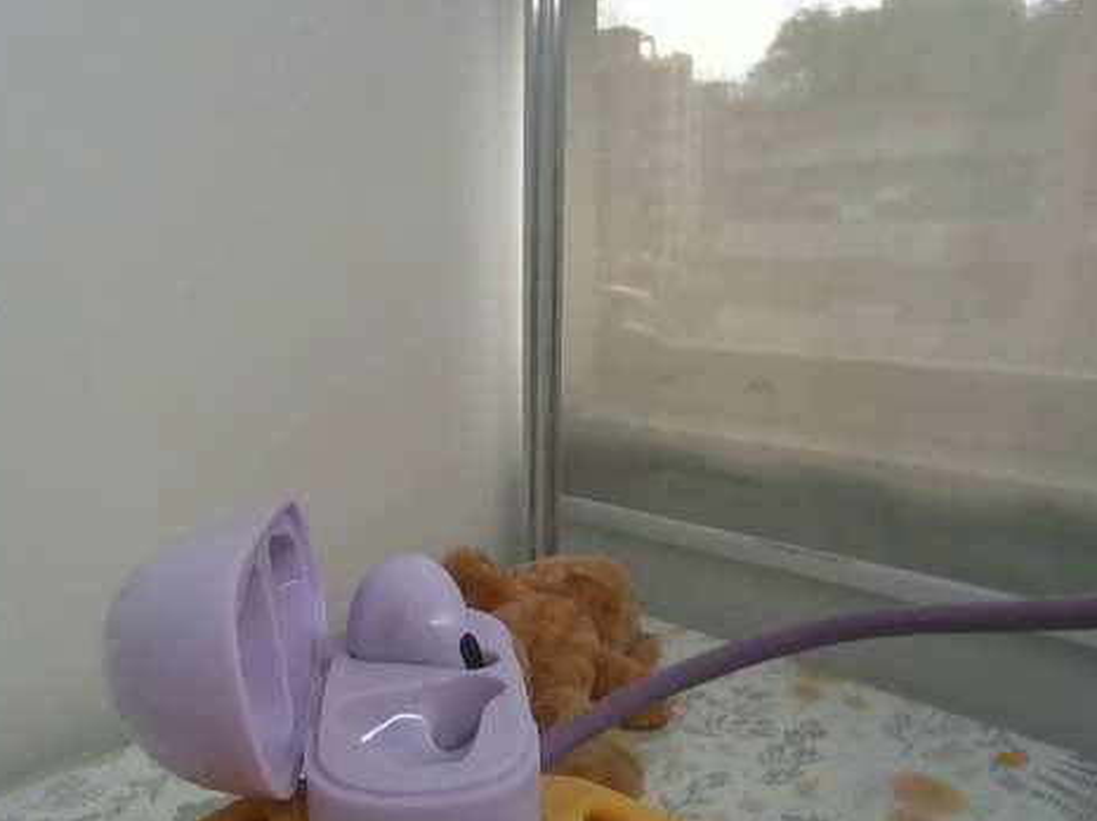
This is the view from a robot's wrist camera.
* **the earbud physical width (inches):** 0.5
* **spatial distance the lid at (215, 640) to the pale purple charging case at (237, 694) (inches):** 0.2
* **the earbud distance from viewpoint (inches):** 4.0
